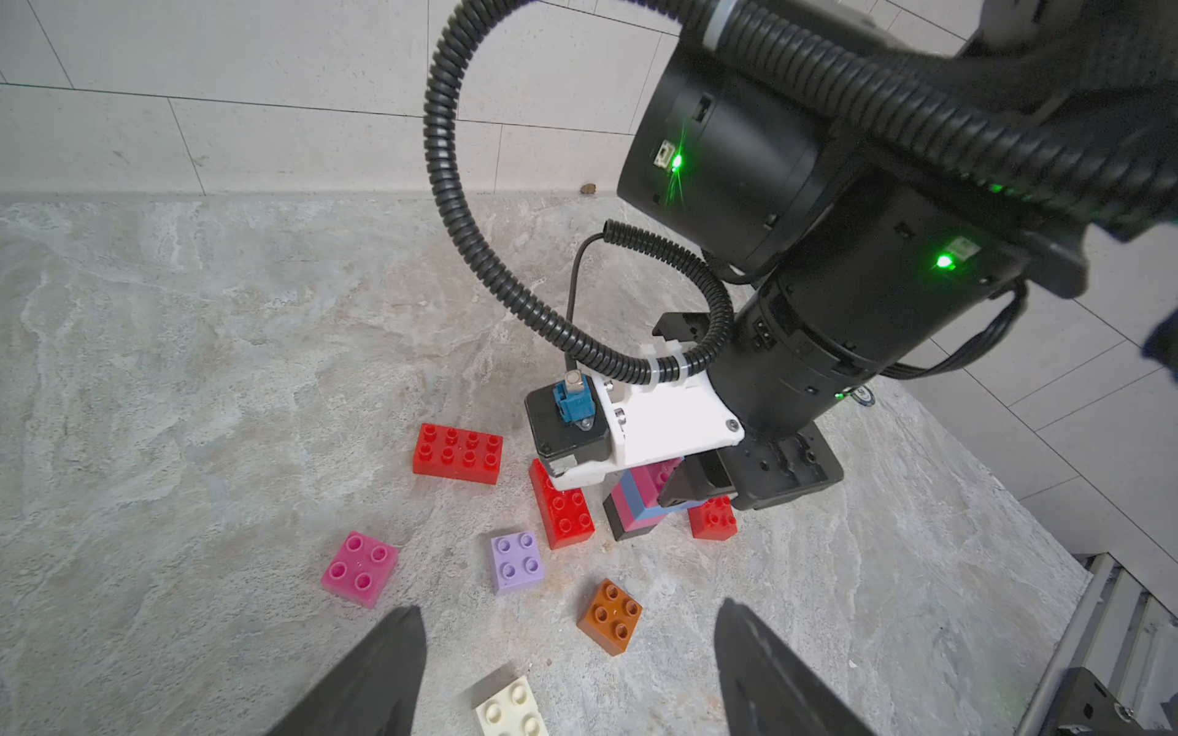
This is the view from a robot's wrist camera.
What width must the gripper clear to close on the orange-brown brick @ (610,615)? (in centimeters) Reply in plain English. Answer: The width across the orange-brown brick @ (610,615) works out to 3.2 cm.
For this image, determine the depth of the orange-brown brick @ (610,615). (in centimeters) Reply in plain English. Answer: Relative to the camera, the orange-brown brick @ (610,615) sits at a depth of 27.0 cm.
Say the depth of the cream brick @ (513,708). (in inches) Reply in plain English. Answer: From the viewpoint of this photo, the cream brick @ (513,708) is 9.0 in away.
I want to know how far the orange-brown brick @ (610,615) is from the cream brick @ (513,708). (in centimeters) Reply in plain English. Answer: A string stretched from the orange-brown brick @ (610,615) to the cream brick @ (513,708) would measure 7.5 cm.
